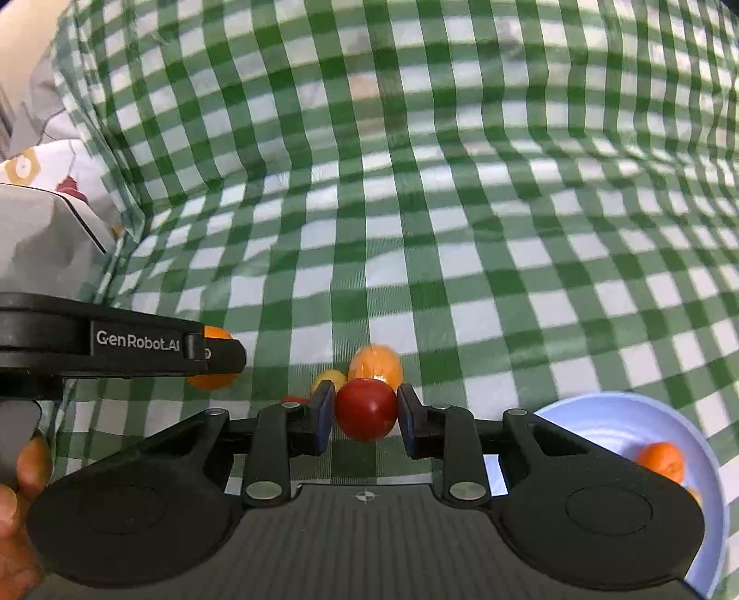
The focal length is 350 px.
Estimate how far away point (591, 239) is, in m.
0.26
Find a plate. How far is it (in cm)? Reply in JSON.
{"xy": [622, 422], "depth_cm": 16.1}
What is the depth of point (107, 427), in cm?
22.4
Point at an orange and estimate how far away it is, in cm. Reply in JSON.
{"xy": [375, 361], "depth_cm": 21.1}
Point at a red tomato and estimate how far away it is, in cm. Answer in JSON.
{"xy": [365, 403], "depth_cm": 13.3}
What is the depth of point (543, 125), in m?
0.36
